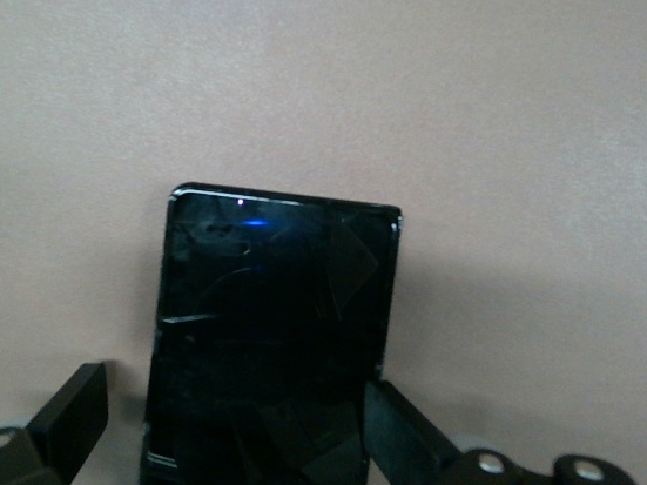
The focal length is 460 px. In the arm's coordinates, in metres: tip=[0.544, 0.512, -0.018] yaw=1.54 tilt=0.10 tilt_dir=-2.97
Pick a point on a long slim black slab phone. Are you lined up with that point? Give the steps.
Long slim black slab phone: at (271, 339)
Spot straight below the gripper: (244, 377)
Gap right in the picture ≈ 0.010 m
Gap up in the picture ≈ 0.021 m
Picture right, in the arm's axes = (cos(yaw), sin(yaw)) = (cos(1.54), sin(1.54)) = (0.031, 1.000)
Picture up, in the arm's axes = (-sin(yaw), cos(yaw)) = (-1.000, 0.031)
Move = gap right * picture right + gap up * picture up = 0.010 * (0.031, 1.000) + 0.021 * (-1.000, 0.031) = (-0.021, 0.011) m
Target = tip + move = (0.544, 0.512) + (-0.021, 0.011) = (0.523, 0.523) m
Length of the move = sqrt((-0.021)^2 + 0.011^2) = 0.024 m
Lined up (within 0.02 m)? 0.024 >= 0.02, so no
